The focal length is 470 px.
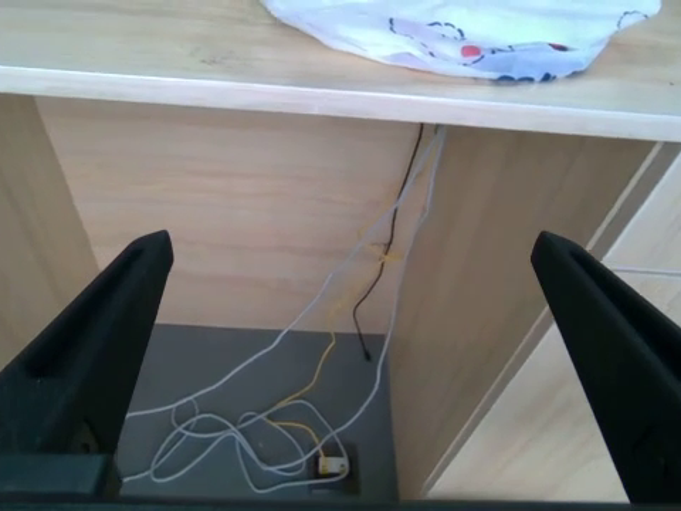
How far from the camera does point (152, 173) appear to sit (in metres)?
0.91

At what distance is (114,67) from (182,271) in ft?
2.81

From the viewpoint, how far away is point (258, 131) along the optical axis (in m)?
0.85

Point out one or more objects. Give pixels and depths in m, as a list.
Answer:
- bag (464,29): 0.313 m

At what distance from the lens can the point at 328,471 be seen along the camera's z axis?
1.04m

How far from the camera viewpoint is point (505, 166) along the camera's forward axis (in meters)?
0.60

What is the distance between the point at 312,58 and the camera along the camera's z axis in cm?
33.9

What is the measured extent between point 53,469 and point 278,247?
3.270 ft

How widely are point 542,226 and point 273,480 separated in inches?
32.39

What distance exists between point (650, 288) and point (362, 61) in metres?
0.39

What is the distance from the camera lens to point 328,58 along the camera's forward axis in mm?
342

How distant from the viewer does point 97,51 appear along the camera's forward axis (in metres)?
0.31

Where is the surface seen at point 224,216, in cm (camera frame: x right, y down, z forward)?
(-24.9, -8.3, 98.7)

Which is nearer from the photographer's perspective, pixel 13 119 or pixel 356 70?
pixel 356 70

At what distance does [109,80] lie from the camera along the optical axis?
29.6 cm

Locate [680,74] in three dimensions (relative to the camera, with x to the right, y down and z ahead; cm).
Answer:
(25.6, -13.7, 36.3)

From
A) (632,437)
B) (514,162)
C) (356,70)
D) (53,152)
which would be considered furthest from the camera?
(53,152)

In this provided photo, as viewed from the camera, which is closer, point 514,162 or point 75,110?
point 514,162
